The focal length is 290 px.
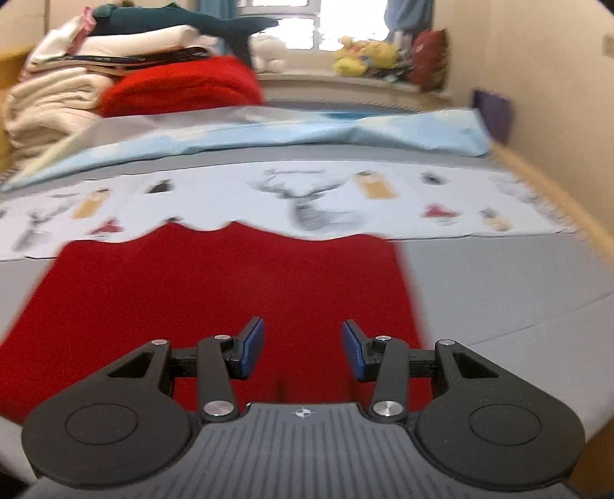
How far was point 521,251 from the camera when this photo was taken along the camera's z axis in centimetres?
40.2

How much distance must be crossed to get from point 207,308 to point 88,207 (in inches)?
17.23

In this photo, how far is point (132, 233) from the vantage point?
1.385 feet

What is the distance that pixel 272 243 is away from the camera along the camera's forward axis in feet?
1.314

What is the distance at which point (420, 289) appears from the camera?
0.337m

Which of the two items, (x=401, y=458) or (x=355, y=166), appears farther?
(x=355, y=166)

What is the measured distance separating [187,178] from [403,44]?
1725 millimetres

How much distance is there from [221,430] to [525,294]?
1.426 ft

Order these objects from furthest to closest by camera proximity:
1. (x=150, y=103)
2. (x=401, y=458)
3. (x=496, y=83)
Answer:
(x=496, y=83)
(x=150, y=103)
(x=401, y=458)

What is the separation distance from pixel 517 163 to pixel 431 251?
62.6 cm

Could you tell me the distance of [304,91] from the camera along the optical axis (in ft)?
4.129

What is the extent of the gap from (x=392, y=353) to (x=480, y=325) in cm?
27.6

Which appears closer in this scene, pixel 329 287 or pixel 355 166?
pixel 329 287

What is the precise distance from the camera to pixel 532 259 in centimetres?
38.5

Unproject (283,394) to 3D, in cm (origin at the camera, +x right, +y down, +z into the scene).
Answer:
(-1.9, 12.2, 23.4)

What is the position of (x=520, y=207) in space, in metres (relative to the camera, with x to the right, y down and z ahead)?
(0.514, -0.118, 0.534)

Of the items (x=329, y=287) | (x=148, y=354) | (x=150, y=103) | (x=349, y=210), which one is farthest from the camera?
(x=150, y=103)

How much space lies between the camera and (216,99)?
31.08 inches

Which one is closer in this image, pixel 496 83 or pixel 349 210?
pixel 349 210

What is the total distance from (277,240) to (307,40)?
2.140 meters

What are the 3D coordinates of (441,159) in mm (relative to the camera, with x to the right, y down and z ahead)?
(390, -277, 720)

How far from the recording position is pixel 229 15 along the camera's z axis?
139.0 cm

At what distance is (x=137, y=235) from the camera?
0.418 meters
